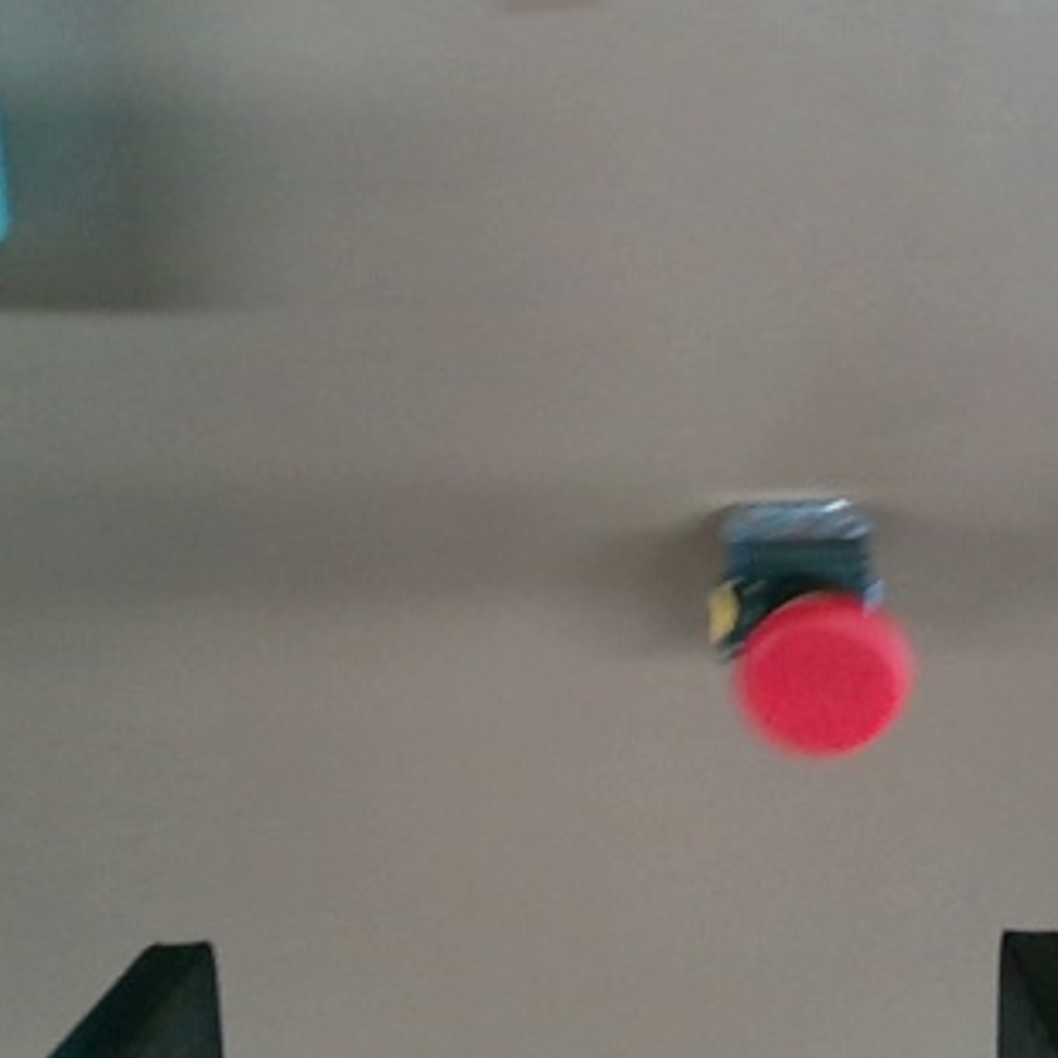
Prompt: check: width of the red button < 52 millimetres?
Response: Yes

